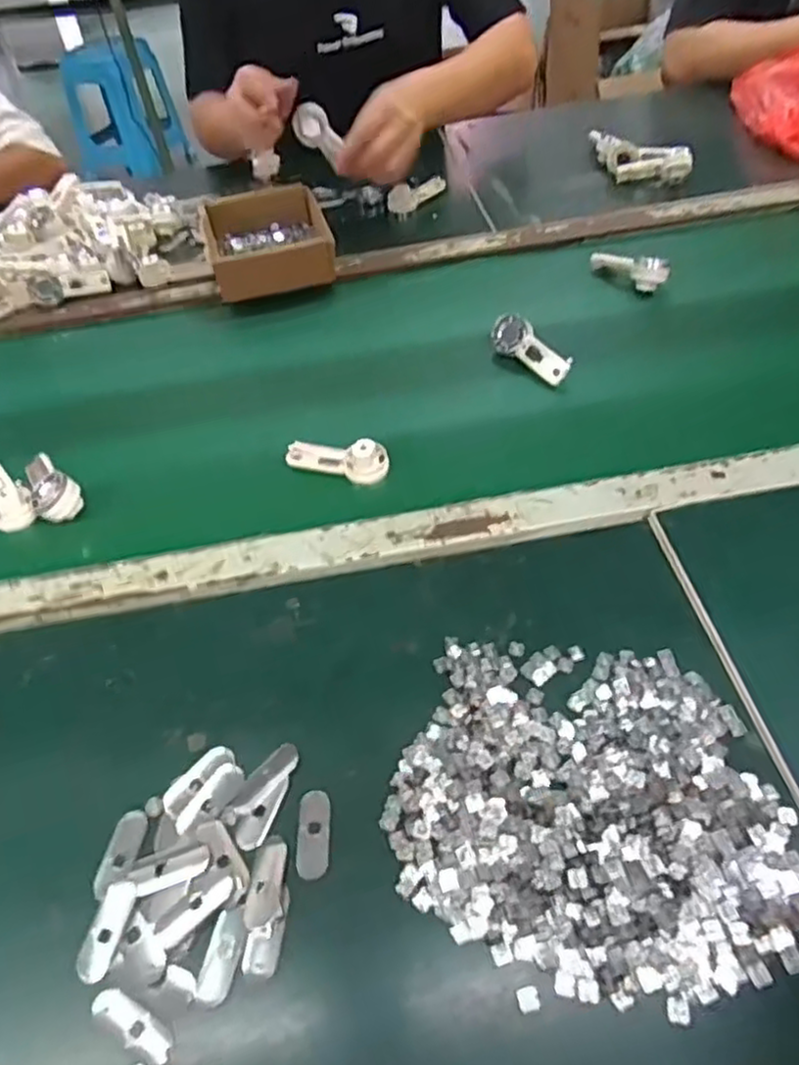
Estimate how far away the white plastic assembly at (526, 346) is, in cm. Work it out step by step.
Edge pixels: (493, 326), (569, 372)
Physical size ≈ 9.0 cm
Apparent size = sqrt((569 - 493)^2 + (372 - 326)^2) = 89 px
Focal length ≈ 700 px
Depth = focal length * physical size / apparent size = 700 * 9.0 / 89 = 70.8 cm
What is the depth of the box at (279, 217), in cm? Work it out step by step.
Edge pixels: (206, 254), (331, 229)
Physical size ≈ 15.7 cm
Apparent size = sqrt((331 - 206)^2 + (254 - 229)^2) = 127 px
Depth = focal length * physical size / apparent size = 700 * 15.7 / 127 = 86.5 cm
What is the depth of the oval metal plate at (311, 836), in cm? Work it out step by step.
Edge pixels: (315, 790), (311, 881)
Physical size ≈ 5.5 cm
Apparent size = sqrt((315 - 311)^2 + (881 - 790)^2) = 91 px
Depth = focal length * physical size / apparent size = 700 * 5.5 / 91 = 42.3 cm
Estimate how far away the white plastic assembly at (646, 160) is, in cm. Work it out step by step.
Edge pixels: (589, 140), (693, 160)
Physical size ≈ 14.2 cm
Apparent size = sqrt((693 - 589)^2 + (160 - 140)^2) = 106 px
Depth = focal length * physical size / apparent size = 700 * 14.2 / 106 = 93.8 cm
